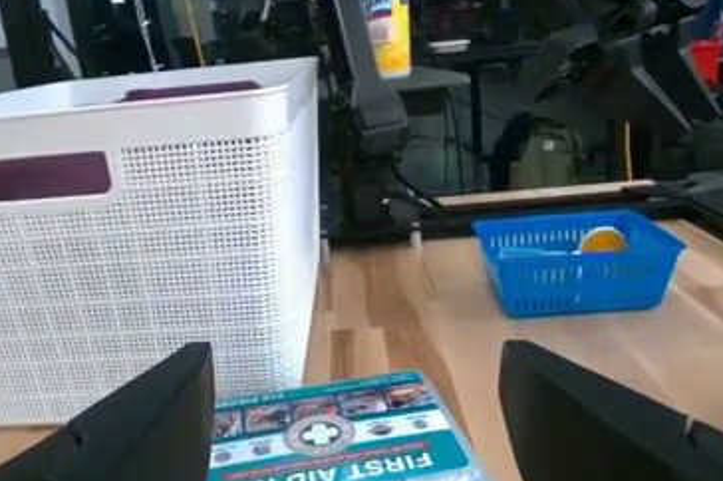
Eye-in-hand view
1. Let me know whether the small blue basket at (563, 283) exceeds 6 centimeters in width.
yes
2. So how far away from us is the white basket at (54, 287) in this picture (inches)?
It's roughly 16 inches from the lens.
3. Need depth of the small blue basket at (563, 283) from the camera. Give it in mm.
Around 527 millimeters.
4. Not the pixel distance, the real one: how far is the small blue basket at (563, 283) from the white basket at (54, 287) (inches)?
Just about 15 inches.
